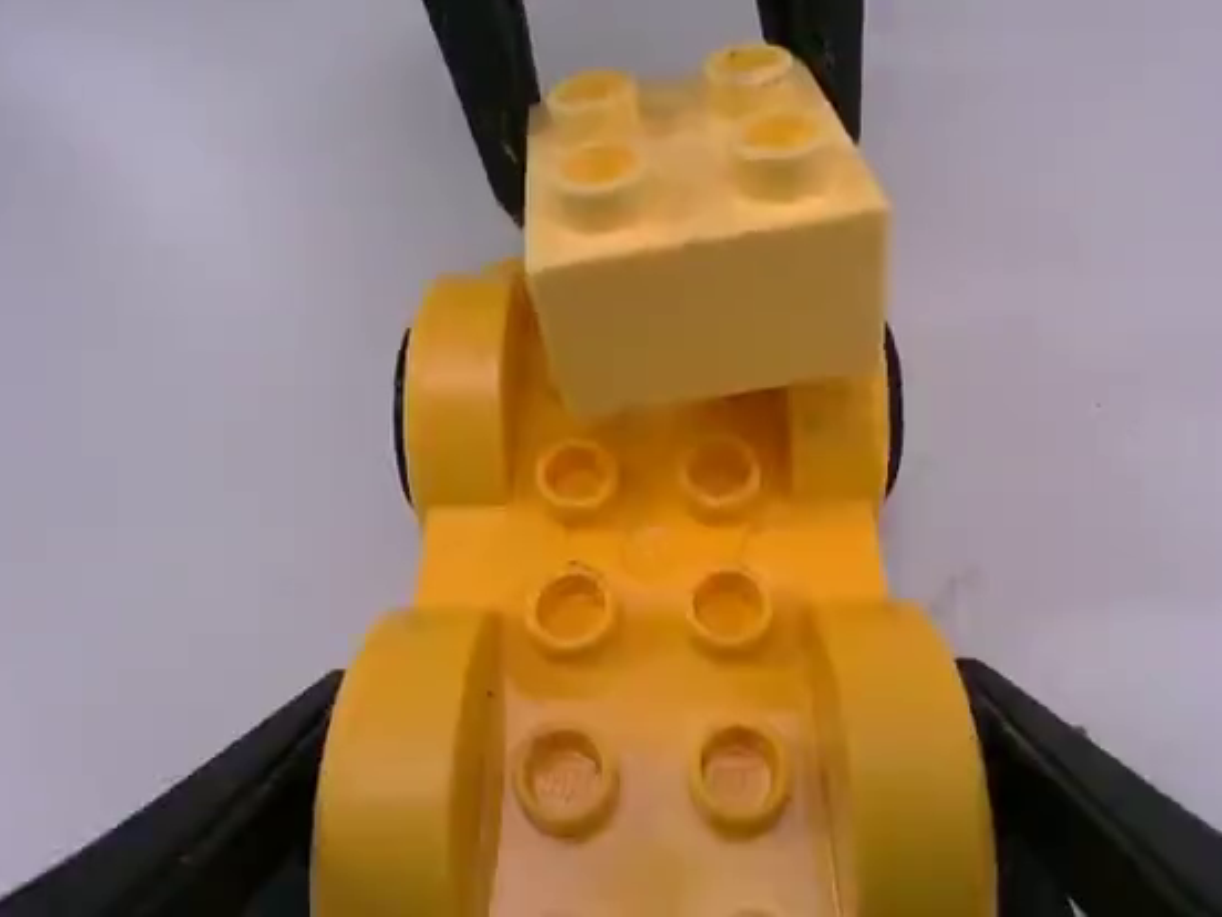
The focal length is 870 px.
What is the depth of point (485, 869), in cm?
7.5
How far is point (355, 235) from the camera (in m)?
0.163
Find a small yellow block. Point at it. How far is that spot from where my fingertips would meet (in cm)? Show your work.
Where the fingertips would meet: pixel (657, 714), depth ≈ 9.5 cm
Small yellow block: pixel (709, 213), depth ≈ 7.8 cm
Ahead = object depth − fingertip depth = 7.8 − 9.5 = -1.7 cm
Right of the fingertips ≈ 0.5 cm
Down from the fingertips ≈ -5.1 cm
Distance = √(ahead² + right² + down²) = √((-1.7)² + 0.5² + (-5.1)²) = 5.4 cm
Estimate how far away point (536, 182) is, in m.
0.083
